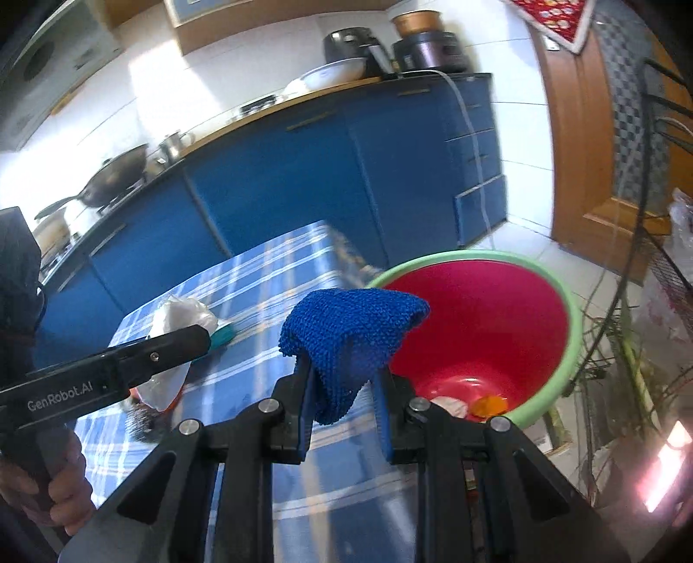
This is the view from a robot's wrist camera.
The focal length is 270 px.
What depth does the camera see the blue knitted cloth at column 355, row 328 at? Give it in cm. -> About 10.0 cm
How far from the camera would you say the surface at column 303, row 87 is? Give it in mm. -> About 737 mm
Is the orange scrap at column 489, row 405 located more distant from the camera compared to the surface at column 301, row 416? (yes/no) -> Yes
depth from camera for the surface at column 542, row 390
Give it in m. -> About 0.145 m
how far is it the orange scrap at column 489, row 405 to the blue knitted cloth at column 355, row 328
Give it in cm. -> About 38.2 cm
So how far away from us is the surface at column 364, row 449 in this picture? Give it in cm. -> About 15.2 cm
